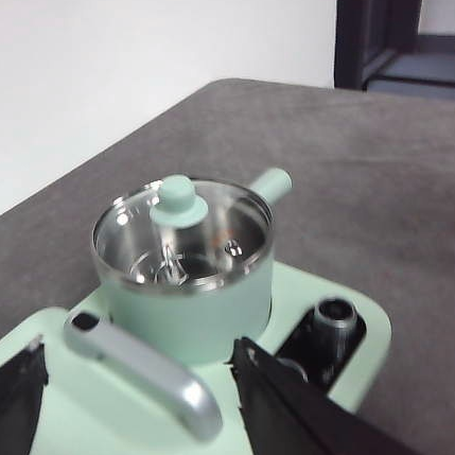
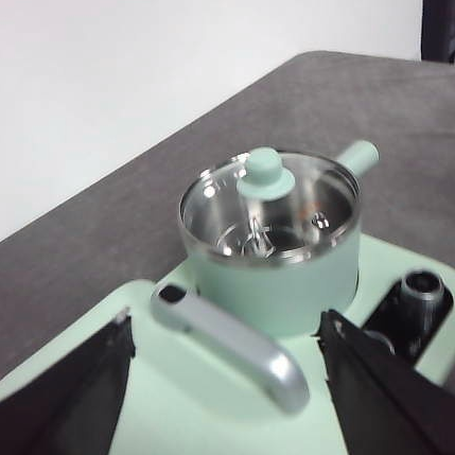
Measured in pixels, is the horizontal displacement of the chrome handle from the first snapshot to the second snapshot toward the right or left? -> right
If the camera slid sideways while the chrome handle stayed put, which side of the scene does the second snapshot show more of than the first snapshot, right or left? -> left
